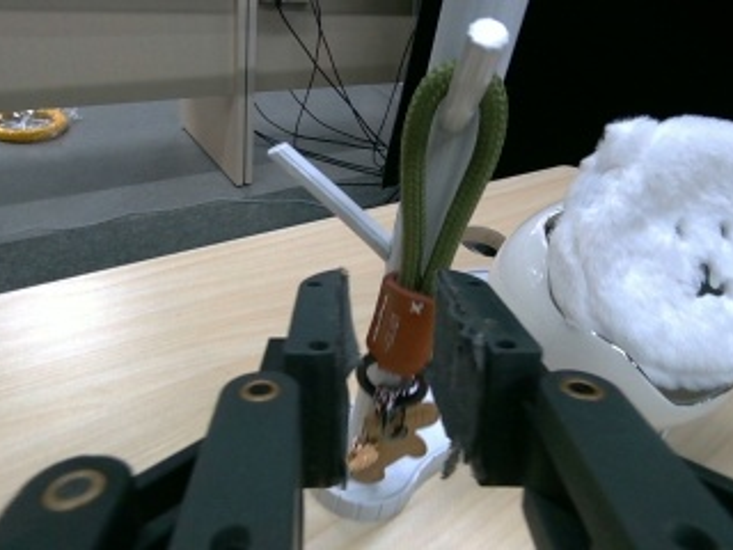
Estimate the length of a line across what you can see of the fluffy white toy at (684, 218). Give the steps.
True size ≈ 12.7 cm
Opposite edges: (684, 118), (684, 388)
Apparent size = 388 − 118 = 270 px
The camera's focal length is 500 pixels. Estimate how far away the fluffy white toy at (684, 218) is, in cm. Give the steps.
Depth = focal length × true size / apparent size = 500 × 12.7 / 270 = 23.5 cm
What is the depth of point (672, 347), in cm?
22.6
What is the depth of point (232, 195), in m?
1.691
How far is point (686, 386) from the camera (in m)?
0.233
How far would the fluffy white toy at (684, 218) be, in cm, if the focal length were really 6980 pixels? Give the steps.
Depth = focal length × true size / apparent size = 6980 × 12.7 / 270 = 328.3 cm
